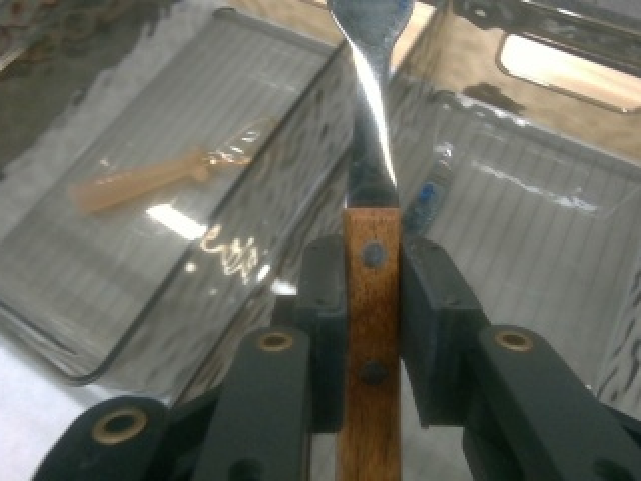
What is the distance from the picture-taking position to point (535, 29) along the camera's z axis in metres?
0.232

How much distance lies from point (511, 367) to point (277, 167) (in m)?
0.168

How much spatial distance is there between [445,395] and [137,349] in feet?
0.444

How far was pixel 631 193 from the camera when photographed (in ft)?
0.832

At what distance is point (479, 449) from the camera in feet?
0.217

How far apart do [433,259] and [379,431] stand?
0.114 ft

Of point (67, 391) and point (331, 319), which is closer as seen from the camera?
point (331, 319)

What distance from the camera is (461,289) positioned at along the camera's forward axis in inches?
2.90

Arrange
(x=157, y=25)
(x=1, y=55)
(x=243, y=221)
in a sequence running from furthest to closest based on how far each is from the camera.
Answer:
(x=157, y=25)
(x=1, y=55)
(x=243, y=221)

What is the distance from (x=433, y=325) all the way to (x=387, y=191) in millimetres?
30

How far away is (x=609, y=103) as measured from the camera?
24.2cm

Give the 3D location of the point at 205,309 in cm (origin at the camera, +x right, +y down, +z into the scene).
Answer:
(-5.4, 3.3, 20.8)

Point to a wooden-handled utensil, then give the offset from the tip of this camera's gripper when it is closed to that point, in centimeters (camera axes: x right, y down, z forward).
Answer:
(369, 201), offset (-0.2, -1.4, -2.5)

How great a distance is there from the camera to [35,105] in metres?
0.252

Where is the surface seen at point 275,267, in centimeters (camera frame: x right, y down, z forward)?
(-1.8, 1.1, 17.3)

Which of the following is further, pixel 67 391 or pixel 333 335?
pixel 67 391

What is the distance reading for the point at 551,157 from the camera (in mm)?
267

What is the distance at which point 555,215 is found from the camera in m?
0.251
